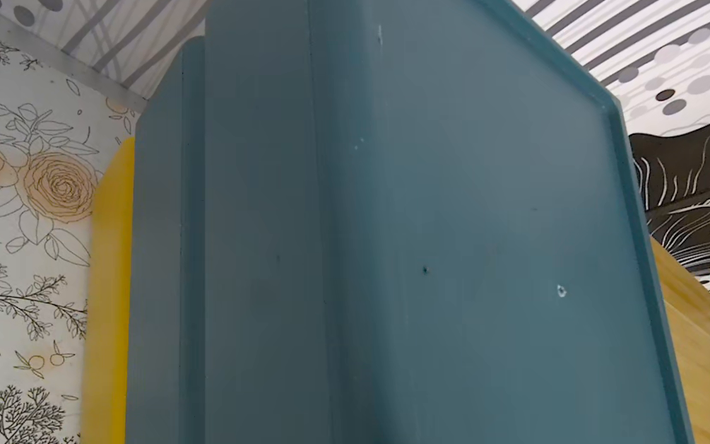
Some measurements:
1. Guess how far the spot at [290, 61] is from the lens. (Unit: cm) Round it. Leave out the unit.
13
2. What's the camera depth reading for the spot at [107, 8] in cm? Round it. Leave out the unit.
29
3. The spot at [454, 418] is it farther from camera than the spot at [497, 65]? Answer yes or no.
no
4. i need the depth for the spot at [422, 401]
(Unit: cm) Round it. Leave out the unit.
10
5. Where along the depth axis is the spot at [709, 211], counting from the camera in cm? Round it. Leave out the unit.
44
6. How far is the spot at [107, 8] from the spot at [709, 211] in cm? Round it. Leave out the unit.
50
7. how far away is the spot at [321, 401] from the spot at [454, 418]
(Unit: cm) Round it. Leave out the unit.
4
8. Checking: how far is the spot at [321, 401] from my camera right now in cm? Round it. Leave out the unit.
9
